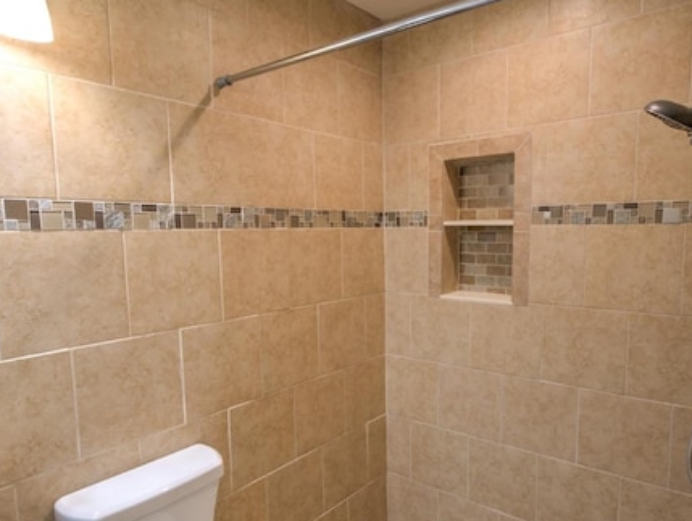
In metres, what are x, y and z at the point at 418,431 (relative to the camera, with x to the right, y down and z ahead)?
(0.37, 0.86, 2.41)

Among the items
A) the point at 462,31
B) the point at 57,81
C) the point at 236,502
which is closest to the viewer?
the point at 57,81

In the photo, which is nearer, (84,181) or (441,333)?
(84,181)

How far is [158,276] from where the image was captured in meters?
1.59

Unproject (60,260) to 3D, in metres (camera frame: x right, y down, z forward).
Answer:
(-0.77, 0.00, 1.39)

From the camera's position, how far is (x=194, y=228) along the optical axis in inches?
66.3

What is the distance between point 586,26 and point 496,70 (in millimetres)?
368

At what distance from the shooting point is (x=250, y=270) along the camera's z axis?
1863 mm

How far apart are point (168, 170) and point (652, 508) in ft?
6.88

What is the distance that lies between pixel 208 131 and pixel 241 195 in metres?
0.24

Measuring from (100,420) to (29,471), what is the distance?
20cm

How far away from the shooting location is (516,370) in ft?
6.74

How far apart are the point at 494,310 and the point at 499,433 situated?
0.55 meters

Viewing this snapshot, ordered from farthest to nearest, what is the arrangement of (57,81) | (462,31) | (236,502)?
1. (462,31)
2. (236,502)
3. (57,81)

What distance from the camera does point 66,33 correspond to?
4.62 ft

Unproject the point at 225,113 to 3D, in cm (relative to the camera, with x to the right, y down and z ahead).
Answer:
(-42, -51, 178)

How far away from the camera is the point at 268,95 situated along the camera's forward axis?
1936 mm

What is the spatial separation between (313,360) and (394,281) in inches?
23.9

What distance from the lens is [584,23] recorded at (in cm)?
184

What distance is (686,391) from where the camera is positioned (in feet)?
5.42

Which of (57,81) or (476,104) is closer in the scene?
(57,81)

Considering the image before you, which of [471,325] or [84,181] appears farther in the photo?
[471,325]

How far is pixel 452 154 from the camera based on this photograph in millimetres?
2236
